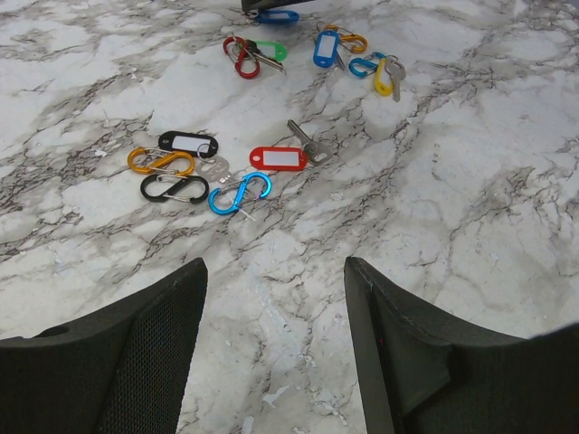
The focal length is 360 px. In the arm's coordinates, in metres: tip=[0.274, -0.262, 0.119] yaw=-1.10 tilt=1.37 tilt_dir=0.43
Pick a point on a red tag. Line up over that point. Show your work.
Red tag: pixel (264, 158)
Spot straight below the gripper: (258, 321)
Error right in the image ≈ 0.001 m
Error up in the image ≈ 0.134 m
Image right, in the arm's axes = (cos(yaw), sin(yaw)) = (cos(-1.10), sin(-1.10)) = (0.454, -0.891)
Image up, in the arm's axes = (-sin(yaw), cos(yaw)) = (0.891, 0.454)
Move = error right * image right + error up * image up = 0.001 * (0.454, -0.891) + 0.134 * (0.891, 0.454) = (0.120, 0.060) m
Goal = tip + move = (0.274, -0.262) + (0.120, 0.060) = (0.394, -0.202) m
Length of the move = sqrt(0.120^2 + 0.060^2) = 0.134 m
Lined up to begin with (within 0.02 m)? 0.134 >= 0.02, so no
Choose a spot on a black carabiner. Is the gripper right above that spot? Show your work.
Black carabiner: pixel (184, 181)
Spot straight below the gripper: (258, 321)
Error right in the image ≈ -0.061 m
Error up in the image ≈ 0.104 m
Image right, in the arm's axes = (cos(yaw), sin(yaw)) = (cos(-1.10), sin(-1.10)) = (0.454, -0.891)
Image up, in the arm's axes = (-sin(yaw), cos(yaw)) = (0.891, 0.454)
Move = error right * image right + error up * image up = -0.061 * (0.454, -0.891) + 0.104 * (0.891, 0.454) = (0.065, 0.102) m
Goal = tip + move = (0.274, -0.262) + (0.065, 0.102) = (0.339, -0.160) m
Length of the move = sqrt(0.065^2 + 0.102^2) = 0.121 m
Lined up (within 0.02 m)? 0.121 >= 0.02, so no
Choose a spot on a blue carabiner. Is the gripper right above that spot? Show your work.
Blue carabiner: pixel (238, 201)
Spot straight below the gripper: (258, 321)
Error right in the image ≈ -0.018 m
Error up in the image ≈ 0.090 m
Image right, in the arm's axes = (cos(yaw), sin(yaw)) = (cos(-1.10), sin(-1.10)) = (0.454, -0.891)
Image up, in the arm's axes = (-sin(yaw), cos(yaw)) = (0.891, 0.454)
Move = error right * image right + error up * image up = -0.018 * (0.454, -0.891) + 0.090 * (0.891, 0.454) = (0.072, 0.057) m
Goal = tip + move = (0.274, -0.262) + (0.072, 0.057) = (0.346, -0.205) m
Length of the move = sqrt(0.072^2 + 0.057^2) = 0.092 m
Lined up (within 0.02 m)? 0.092 >= 0.02, so no
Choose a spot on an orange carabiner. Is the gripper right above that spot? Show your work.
Orange carabiner: pixel (164, 157)
Spot straight below the gripper: (258, 321)
Error right in the image ≈ -0.078 m
Error up in the image ≈ 0.124 m
Image right, in the arm's axes = (cos(yaw), sin(yaw)) = (cos(-1.10), sin(-1.10)) = (0.454, -0.891)
Image up, in the arm's axes = (-sin(yaw), cos(yaw)) = (0.891, 0.454)
Move = error right * image right + error up * image up = -0.078 * (0.454, -0.891) + 0.124 * (0.891, 0.454) = (0.075, 0.126) m
Goal = tip + move = (0.274, -0.262) + (0.075, 0.126) = (0.349, -0.136) m
Length of the move = sqrt(0.075^2 + 0.126^2) = 0.147 m
Lined up (within 0.02 m)? 0.147 >= 0.02, so no
